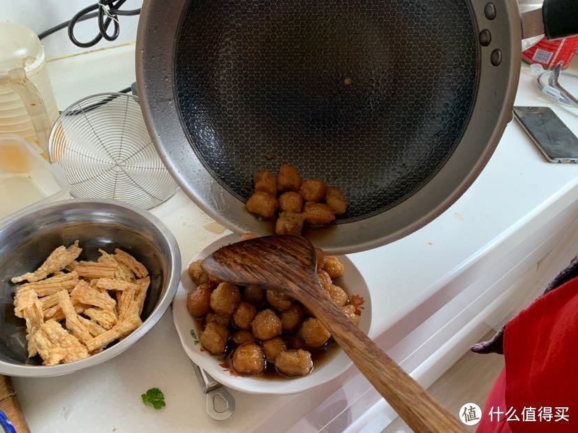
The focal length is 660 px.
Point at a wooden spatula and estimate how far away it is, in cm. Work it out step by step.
Pixel: (307, 289)
Edge pixels: (234, 243), (462, 429)
Size in the image = sqrt((462 - 234)**2 + (429 - 243)**2) = 294 px
Real size ~ 29.2 cm
Distance from the camera = focal length * real size / size in the image = 660 * 29.2 / 294 = 65.6 cm
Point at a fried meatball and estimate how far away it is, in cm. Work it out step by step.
Pixel: (294, 362)
Edge pixels: (275, 364), (312, 362)
Size in the image = sqrt((312 - 275)**2 + (364 - 362)**2) = 37 px
Real size ~ 3.8 cm
Distance from the camera = focal length * real size / size in the image = 660 * 3.8 / 37 = 67.8 cm
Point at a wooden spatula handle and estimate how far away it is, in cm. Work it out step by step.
Pixel: (386, 374)
Edge pixels: (315, 302), (463, 431)
Size in the image = sqrt((463 - 315)**2 + (431 - 302)**2) = 196 px
Real size ~ 16.5 cm
Distance from the camera = focal length * real size / size in the image = 660 * 16.5 / 196 = 55.6 cm
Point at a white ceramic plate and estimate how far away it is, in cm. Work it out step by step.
Pixel: (257, 382)
Edge pixels: (178, 333), (368, 333)
Size in the image = 368 - 178 = 190 px
Real size ~ 19.3 cm
Distance from the camera = focal length * real size / size in the image = 660 * 19.3 / 190 = 67.0 cm
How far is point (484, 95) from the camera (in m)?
0.647
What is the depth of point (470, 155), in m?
0.661
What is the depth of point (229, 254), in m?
0.705
